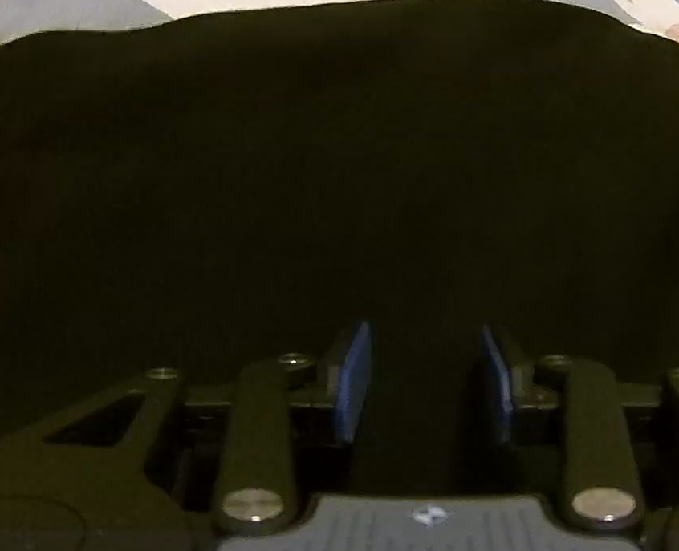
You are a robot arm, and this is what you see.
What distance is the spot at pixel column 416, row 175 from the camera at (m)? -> Around 0.189 metres.
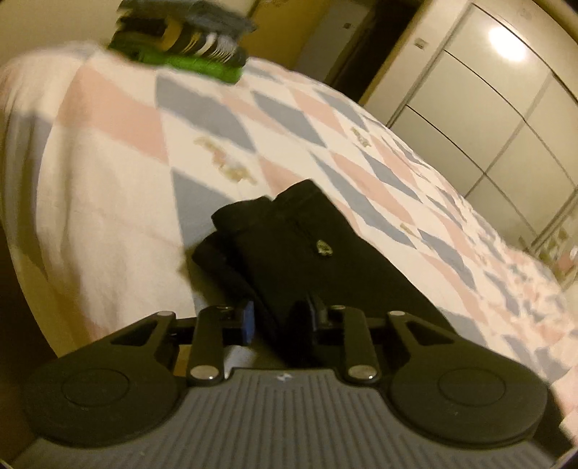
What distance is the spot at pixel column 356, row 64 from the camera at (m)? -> Around 2.993 metres.
